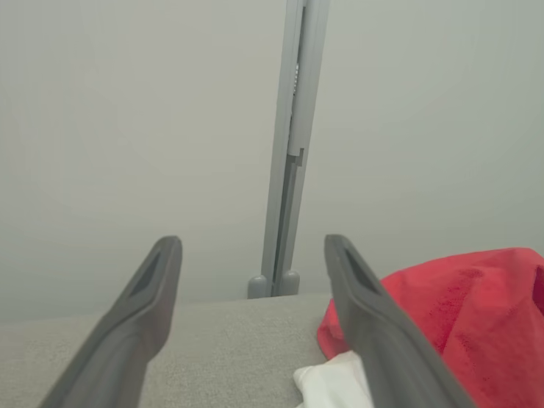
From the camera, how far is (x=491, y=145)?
81.3cm

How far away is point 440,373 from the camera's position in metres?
0.063

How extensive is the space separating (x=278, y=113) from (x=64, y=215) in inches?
15.40

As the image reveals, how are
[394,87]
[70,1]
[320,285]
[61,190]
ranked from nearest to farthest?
[70,1]
[61,190]
[394,87]
[320,285]

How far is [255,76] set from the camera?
599 millimetres

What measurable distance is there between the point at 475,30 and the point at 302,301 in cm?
63.2

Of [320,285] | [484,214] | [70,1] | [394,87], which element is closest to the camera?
[70,1]

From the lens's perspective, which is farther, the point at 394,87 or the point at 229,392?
the point at 394,87

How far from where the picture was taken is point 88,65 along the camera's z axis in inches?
20.20

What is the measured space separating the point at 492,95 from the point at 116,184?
762 mm

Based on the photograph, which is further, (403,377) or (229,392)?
(229,392)

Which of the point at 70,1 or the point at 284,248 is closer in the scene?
the point at 70,1

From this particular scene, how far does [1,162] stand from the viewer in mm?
510

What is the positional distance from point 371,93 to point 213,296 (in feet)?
1.609

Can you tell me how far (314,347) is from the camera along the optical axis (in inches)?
13.25

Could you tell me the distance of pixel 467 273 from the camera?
262mm

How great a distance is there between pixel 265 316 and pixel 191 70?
39.1 centimetres

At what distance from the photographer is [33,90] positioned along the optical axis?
49.8cm

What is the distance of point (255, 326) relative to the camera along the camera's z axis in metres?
0.364

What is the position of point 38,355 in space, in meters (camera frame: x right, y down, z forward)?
(-0.202, 0.131, 0.295)

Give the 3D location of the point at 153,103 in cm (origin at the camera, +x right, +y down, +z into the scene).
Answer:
(-18.4, -15.6, 55.8)

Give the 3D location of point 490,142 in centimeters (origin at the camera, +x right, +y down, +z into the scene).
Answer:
(48.0, -13.4, 80.9)

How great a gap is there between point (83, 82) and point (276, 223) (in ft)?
1.315
